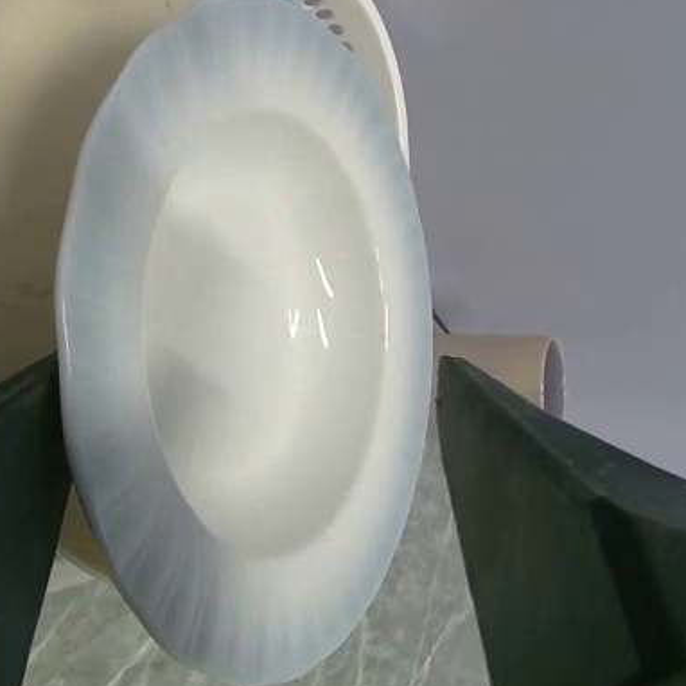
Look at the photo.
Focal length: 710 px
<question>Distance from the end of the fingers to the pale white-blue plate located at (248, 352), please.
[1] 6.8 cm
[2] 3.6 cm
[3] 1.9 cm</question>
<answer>[1] 6.8 cm</answer>
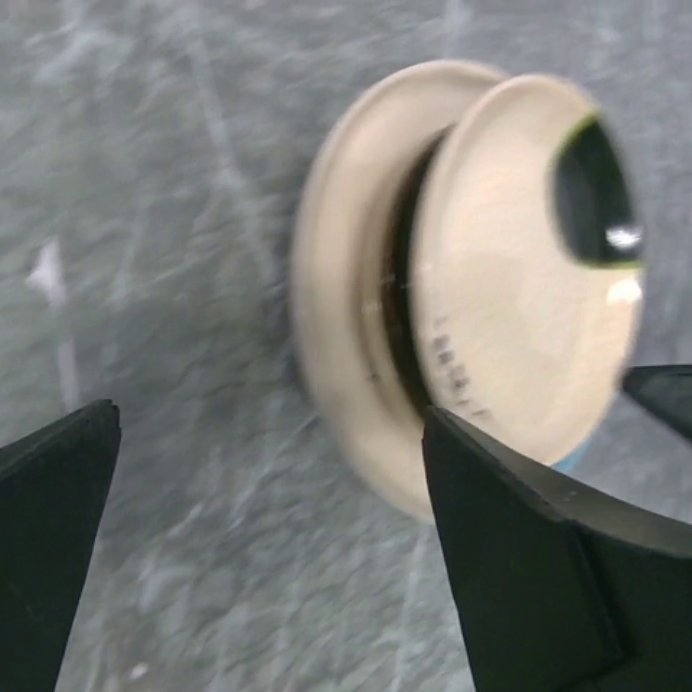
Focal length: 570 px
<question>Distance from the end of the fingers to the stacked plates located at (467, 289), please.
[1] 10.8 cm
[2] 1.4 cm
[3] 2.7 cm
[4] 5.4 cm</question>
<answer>[1] 10.8 cm</answer>
